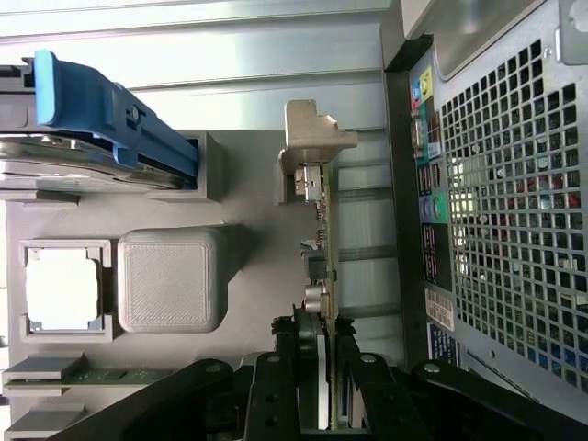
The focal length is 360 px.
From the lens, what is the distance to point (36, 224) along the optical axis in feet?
0.77

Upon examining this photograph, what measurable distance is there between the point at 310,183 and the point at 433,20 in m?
0.11

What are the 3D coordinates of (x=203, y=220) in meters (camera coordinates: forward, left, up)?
(0.237, 0.059, 0.003)

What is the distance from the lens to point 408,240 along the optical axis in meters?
0.23

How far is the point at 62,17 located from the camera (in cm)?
23.9

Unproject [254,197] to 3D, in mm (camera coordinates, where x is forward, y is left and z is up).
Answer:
(238, 26, 18)

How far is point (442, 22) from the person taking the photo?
17.9 cm

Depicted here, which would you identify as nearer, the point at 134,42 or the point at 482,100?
the point at 482,100

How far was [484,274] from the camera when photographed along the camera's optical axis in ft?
0.52

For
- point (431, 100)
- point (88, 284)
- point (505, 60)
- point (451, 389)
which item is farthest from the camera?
point (88, 284)

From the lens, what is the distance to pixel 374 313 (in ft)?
0.81

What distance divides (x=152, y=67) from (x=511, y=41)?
0.21 m

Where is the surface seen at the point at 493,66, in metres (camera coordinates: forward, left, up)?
(0.141, -0.079, 0.062)

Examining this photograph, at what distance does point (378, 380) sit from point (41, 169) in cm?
12.3

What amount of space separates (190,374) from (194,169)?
12.4 cm

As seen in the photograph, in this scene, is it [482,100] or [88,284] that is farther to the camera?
[88,284]

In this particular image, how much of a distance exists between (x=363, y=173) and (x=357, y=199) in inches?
0.72

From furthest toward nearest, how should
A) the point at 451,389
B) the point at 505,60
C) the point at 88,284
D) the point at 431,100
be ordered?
1. the point at 88,284
2. the point at 431,100
3. the point at 505,60
4. the point at 451,389

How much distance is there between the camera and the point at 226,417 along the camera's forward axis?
0.10 meters

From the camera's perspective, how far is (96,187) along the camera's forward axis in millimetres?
188

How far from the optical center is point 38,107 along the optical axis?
0.258ft

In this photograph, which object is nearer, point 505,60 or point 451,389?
point 451,389

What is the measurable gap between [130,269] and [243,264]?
0.465 feet
